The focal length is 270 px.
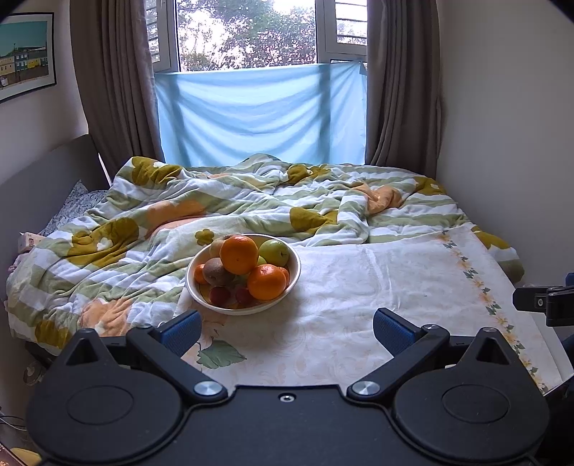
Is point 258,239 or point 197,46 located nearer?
point 258,239

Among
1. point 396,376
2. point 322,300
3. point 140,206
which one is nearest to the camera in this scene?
point 396,376

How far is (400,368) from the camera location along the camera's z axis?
69 millimetres

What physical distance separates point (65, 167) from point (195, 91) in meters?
0.871

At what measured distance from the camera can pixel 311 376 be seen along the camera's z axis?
31.6 cm

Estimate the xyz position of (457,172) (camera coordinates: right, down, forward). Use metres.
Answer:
(0.895, -0.412, 1.159)

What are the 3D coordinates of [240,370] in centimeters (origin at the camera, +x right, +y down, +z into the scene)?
(-6.2, 15.9, 32.7)

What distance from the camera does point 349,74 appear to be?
1305mm

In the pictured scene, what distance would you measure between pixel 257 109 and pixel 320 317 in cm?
141.2

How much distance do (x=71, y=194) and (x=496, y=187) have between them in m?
2.030

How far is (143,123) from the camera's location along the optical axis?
1.237m

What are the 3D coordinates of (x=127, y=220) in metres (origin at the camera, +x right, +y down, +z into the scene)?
(-0.610, -0.116, 0.893)

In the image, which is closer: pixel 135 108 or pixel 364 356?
pixel 364 356

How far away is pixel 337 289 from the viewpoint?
0.439m

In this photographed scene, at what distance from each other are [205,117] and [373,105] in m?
0.991

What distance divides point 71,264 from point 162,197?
1.515ft

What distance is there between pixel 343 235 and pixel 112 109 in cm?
142.6

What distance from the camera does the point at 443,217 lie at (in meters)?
0.921

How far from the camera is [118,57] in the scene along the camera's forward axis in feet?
3.119

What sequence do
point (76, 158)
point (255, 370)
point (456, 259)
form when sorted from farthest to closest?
point (76, 158)
point (456, 259)
point (255, 370)

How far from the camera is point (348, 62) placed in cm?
126.0

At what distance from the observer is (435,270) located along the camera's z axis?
1.515 feet

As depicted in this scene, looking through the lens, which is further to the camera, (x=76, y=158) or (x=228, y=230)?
(x=76, y=158)
